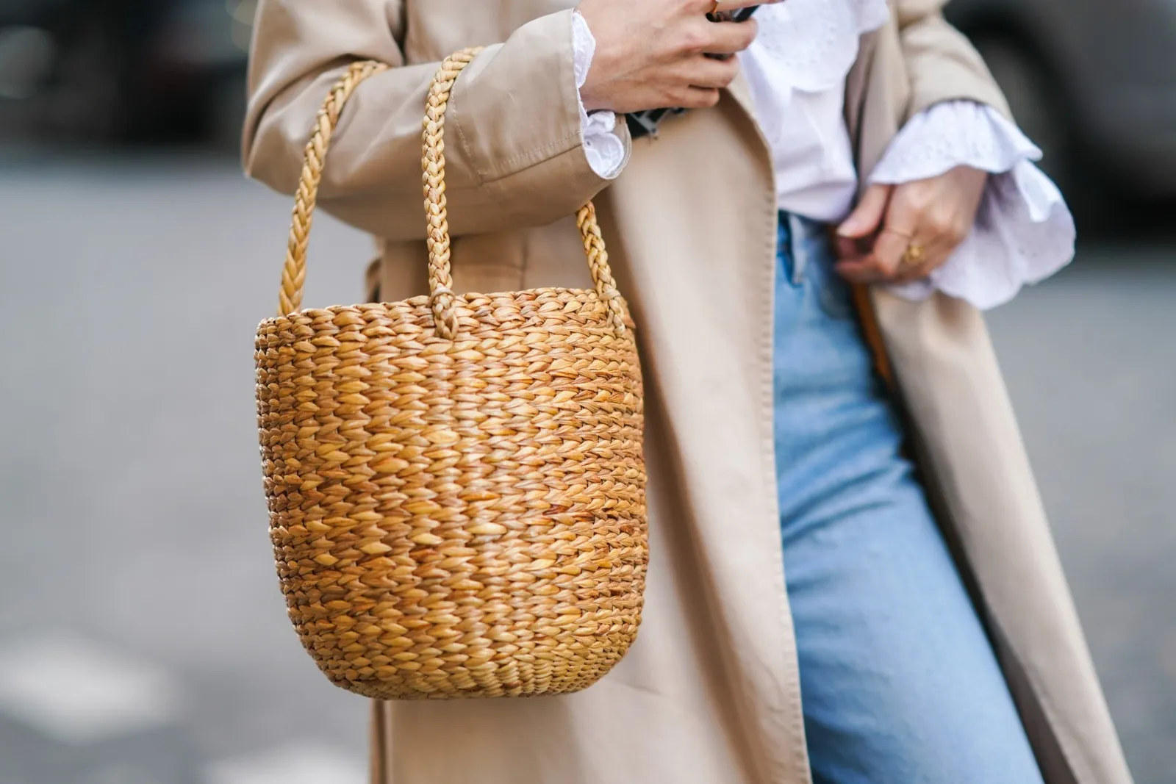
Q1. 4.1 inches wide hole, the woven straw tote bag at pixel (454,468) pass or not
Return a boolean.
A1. false

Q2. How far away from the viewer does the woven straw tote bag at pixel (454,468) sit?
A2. 47.6 inches from the camera.

